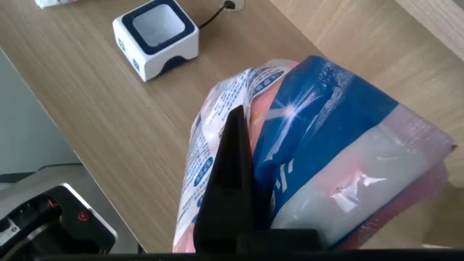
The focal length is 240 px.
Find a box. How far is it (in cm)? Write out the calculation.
Pixel: (155, 30)
Endpoints: (124, 53), (191, 19)
Size in pixels = √((191 - 124)² + (53 - 19)²) = 75 px
Real size ≈ 12.3 cm
Depth = focal length × real size / size in pixels = 240 × 12.3 / 75 = 39.4 cm
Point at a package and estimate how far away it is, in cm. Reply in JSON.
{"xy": [345, 148], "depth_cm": 6.5}
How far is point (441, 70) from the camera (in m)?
0.353
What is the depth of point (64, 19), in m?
0.411
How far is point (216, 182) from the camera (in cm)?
8.4
